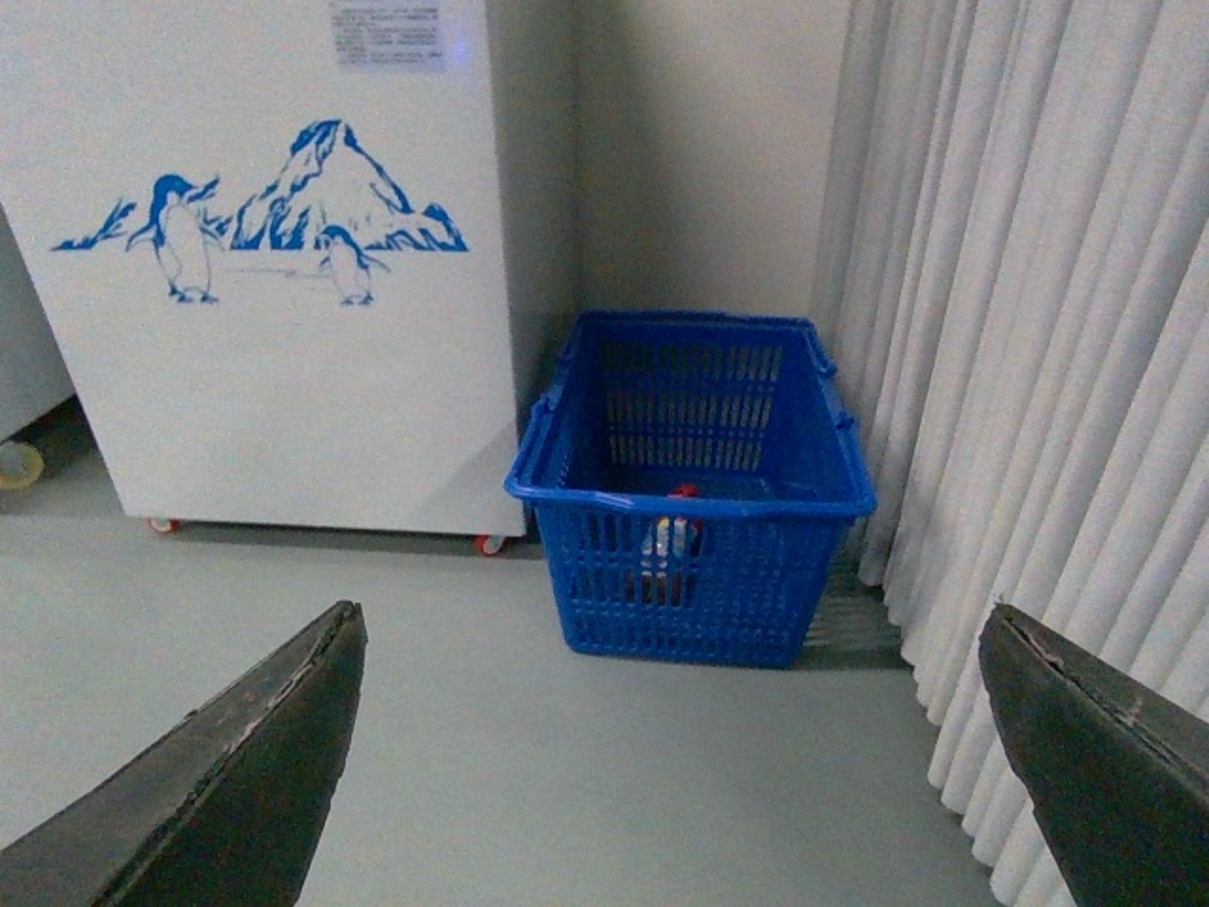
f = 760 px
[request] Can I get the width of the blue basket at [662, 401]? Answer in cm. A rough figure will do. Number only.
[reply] 33
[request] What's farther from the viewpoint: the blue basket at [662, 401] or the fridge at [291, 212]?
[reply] blue basket
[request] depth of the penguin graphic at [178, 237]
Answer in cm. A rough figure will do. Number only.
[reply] 77
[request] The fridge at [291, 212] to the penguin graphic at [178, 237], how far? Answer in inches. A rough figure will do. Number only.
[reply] 5
